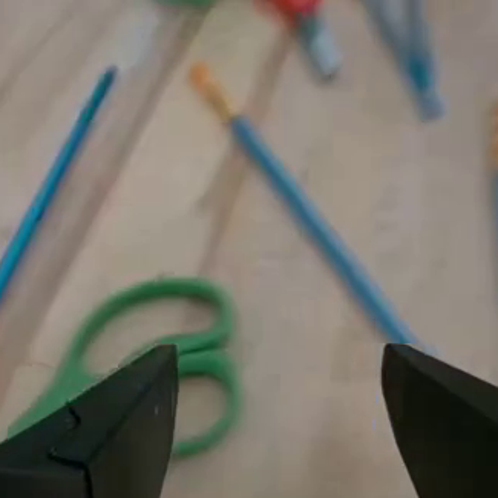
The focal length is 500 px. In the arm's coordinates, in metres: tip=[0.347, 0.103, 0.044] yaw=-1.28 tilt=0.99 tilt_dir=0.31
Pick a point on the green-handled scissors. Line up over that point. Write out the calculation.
Green-handled scissors: pixel (203, 365)
Spot straight below the gripper: (270, 429)
Gap right in the picture ≈ -0.020 m
Gap up in the picture ≈ 0.018 m
Picture right, in the arm's axes = (cos(yaw), sin(yaw)) = (cos(-1.28), sin(-1.28)) = (0.287, -0.958)
Picture up, in the arm's axes = (-sin(yaw), cos(yaw)) = (0.958, 0.287)
Move = gap right × picture right + gap up × picture up = -0.020 × (0.287, -0.958) + 0.018 × (0.958, 0.287) = (0.012, 0.024) m
New position = tip + move = (0.347, 0.103) + (0.012, 0.024) = (0.359, 0.127) m
Length of the move = √(0.012² + 0.024²) = 0.027 m
Lined up before the move (within 0.02 m)? 0.027 ≥ 0.02, so no
